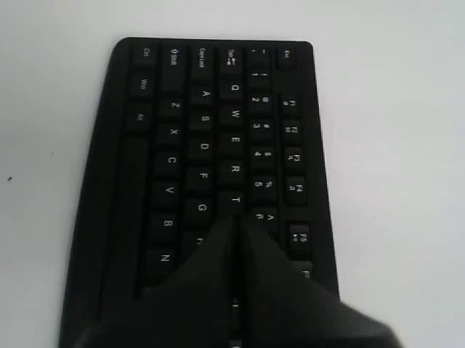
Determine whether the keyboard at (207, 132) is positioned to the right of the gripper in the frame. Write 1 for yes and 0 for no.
0
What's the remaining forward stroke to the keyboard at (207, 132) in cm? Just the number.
10.9
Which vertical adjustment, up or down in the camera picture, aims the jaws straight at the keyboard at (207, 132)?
up
